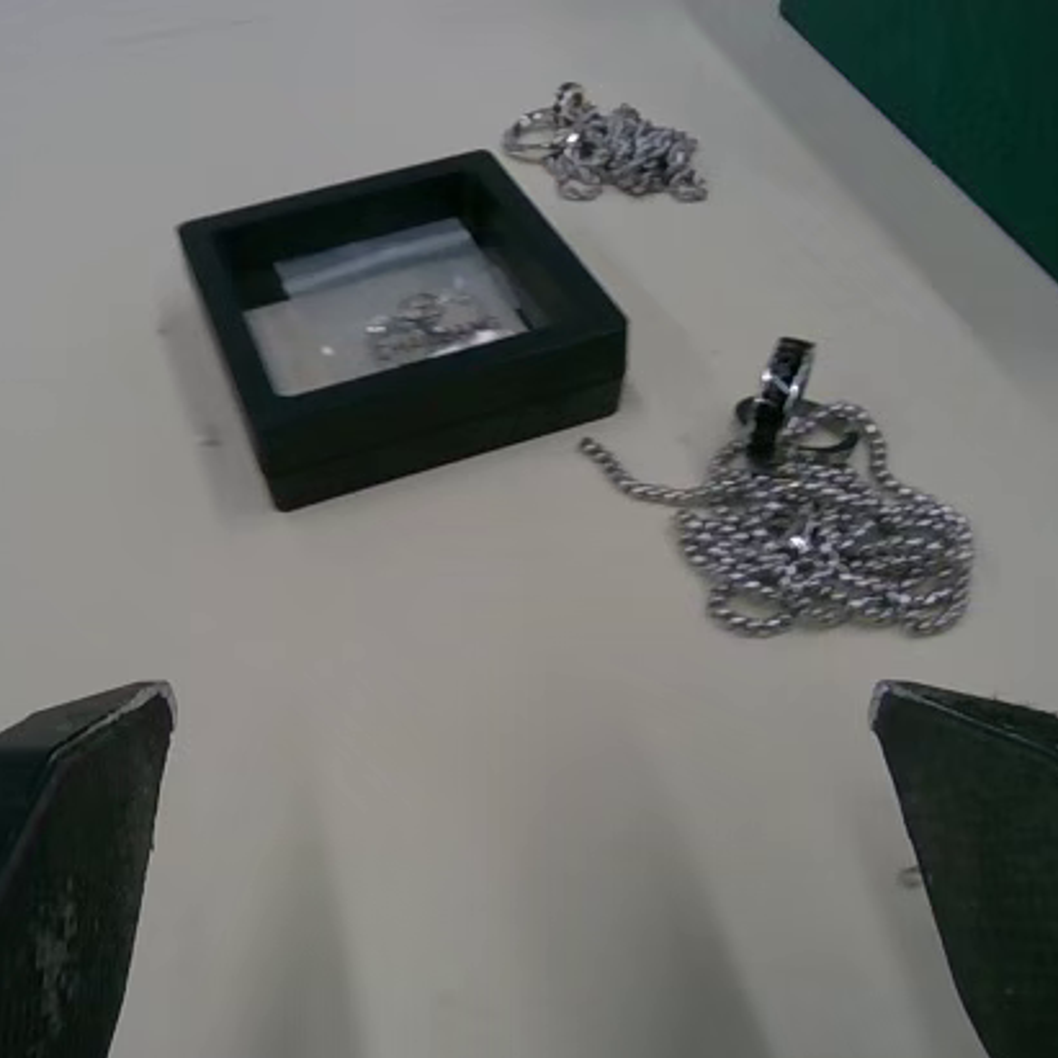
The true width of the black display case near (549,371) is 0.067 m.
